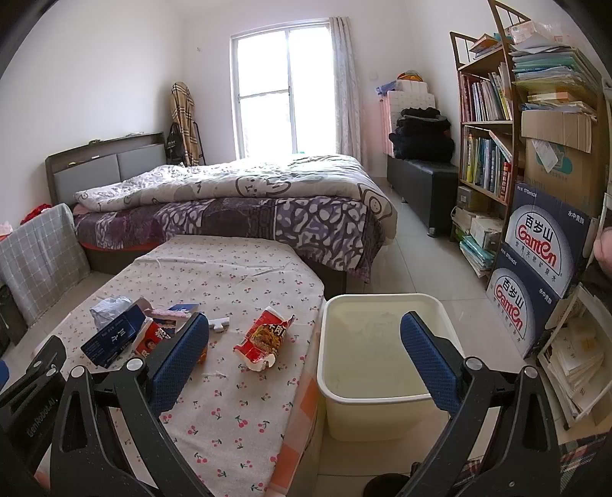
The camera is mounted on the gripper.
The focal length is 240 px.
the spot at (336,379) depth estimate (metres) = 0.46
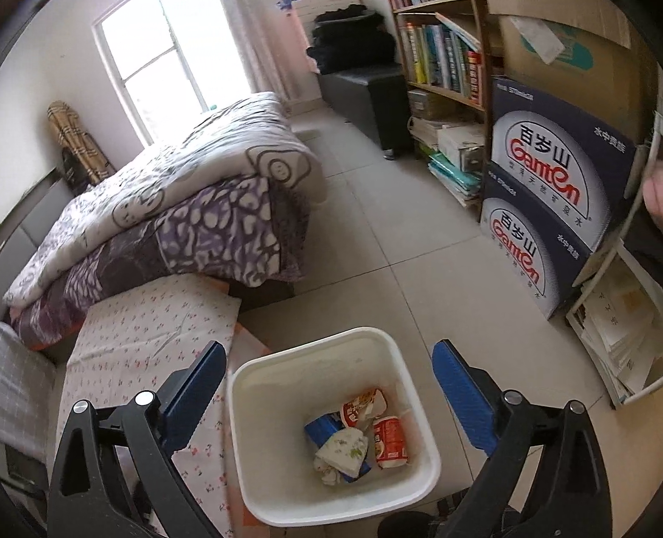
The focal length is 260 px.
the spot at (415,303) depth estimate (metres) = 0.62
